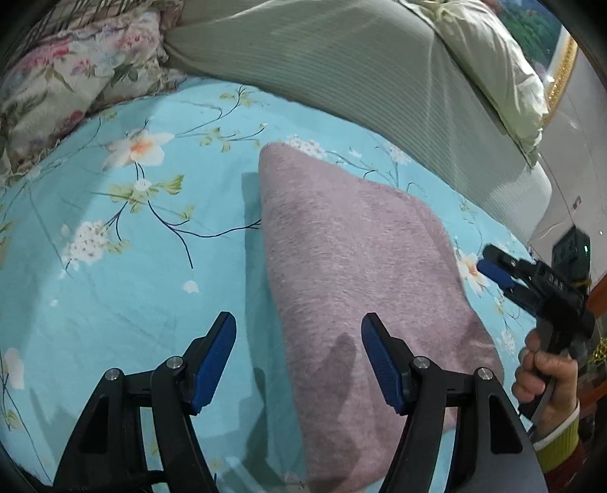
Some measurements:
### Where in the image do you see a turquoise floral bed sheet, and how far from the camera (in cm)?
113,284, 14.1cm

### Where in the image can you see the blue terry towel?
Blue terry towel not visible

### is there a long grey-green striped bolster here
Write 1 for yes and 0 for no.
1

